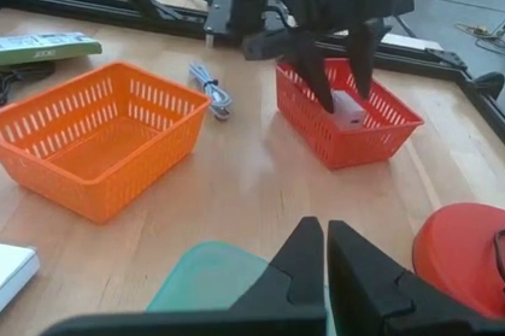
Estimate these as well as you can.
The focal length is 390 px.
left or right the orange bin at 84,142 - left
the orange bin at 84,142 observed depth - 36.5cm
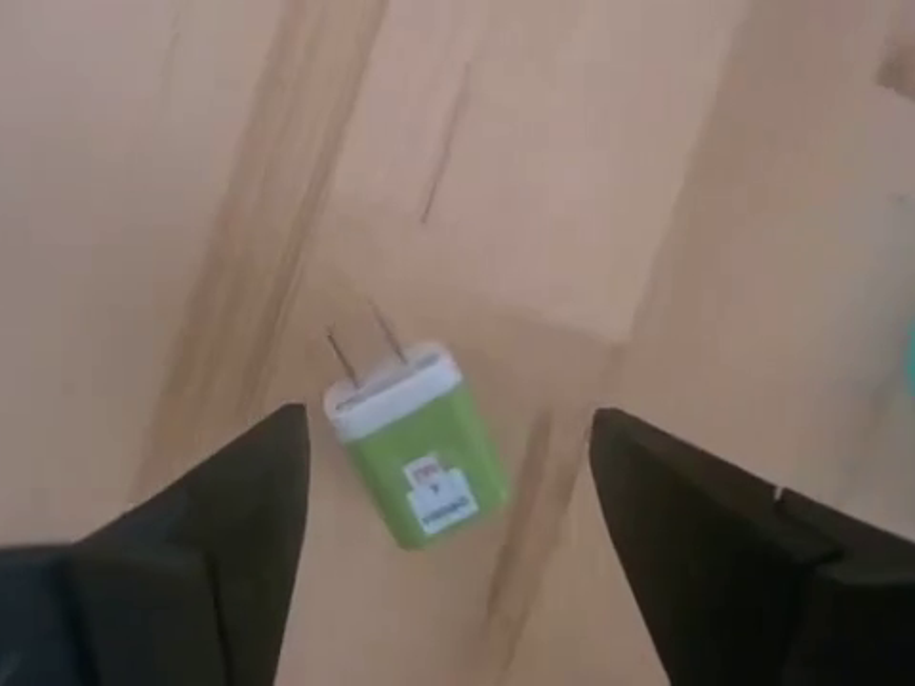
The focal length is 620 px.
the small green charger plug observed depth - 13.9cm
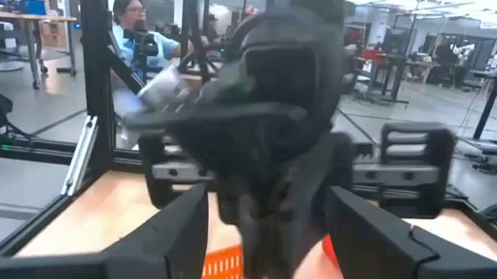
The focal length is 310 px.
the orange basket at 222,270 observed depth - 34.4cm
